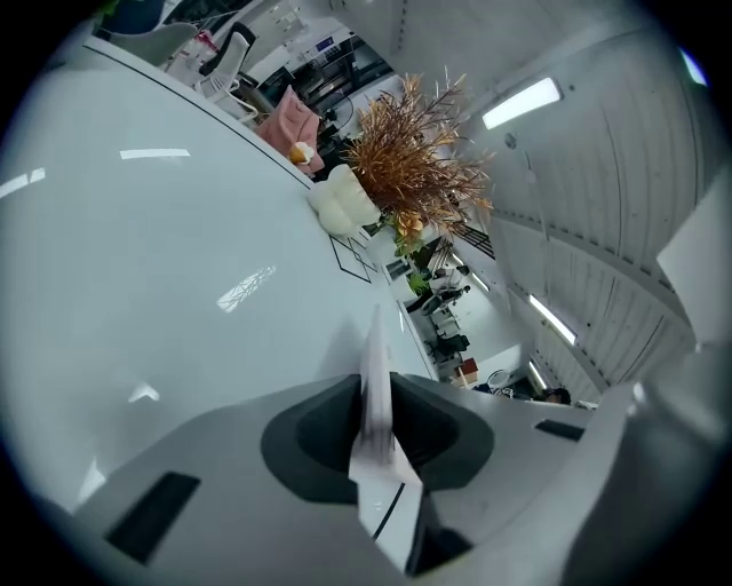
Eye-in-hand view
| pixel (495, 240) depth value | 3.12 metres |
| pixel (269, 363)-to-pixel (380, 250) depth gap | 0.29 metres |
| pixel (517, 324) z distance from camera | 3.60 metres |
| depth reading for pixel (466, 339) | 3.81 metres |
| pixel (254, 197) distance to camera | 0.14 metres |
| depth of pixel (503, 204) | 2.48 metres |
